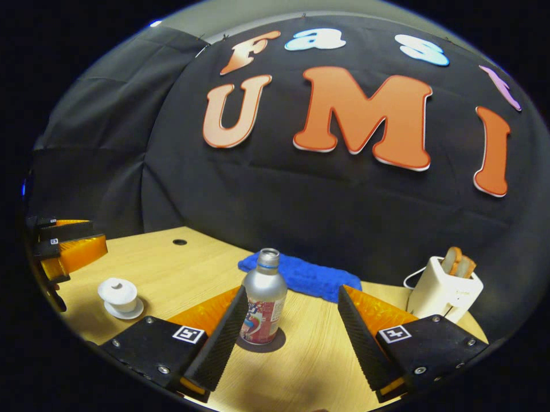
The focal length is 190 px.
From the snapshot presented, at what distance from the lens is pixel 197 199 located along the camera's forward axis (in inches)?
25.97

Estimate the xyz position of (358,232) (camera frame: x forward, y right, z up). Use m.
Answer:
(0.441, 0.217, -0.077)

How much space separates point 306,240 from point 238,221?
0.236 metres

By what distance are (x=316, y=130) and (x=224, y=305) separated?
462 millimetres

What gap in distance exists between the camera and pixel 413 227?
14.42 inches

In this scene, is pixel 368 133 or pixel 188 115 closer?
pixel 368 133

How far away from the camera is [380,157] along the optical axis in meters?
0.370

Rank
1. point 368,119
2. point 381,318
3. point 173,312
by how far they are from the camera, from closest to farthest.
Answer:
point 381,318 → point 173,312 → point 368,119

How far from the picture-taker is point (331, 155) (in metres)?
0.431

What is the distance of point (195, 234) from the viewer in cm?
65.9

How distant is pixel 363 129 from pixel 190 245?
0.638 meters

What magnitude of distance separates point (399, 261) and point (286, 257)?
0.331 m

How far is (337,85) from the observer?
14.79 inches

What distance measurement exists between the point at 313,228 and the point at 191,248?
0.392 m

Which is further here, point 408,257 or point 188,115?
point 188,115

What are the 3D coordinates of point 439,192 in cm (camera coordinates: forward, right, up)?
(31.5, 39.7, 4.2)

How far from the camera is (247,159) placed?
0.548 m

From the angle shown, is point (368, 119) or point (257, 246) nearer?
point (368, 119)

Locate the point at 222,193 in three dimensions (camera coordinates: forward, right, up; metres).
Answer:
(0.609, -0.181, 0.048)

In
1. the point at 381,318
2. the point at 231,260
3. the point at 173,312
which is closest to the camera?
the point at 381,318

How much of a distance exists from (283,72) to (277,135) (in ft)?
0.891

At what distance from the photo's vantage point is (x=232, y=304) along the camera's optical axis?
109mm

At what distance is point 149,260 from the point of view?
405 millimetres
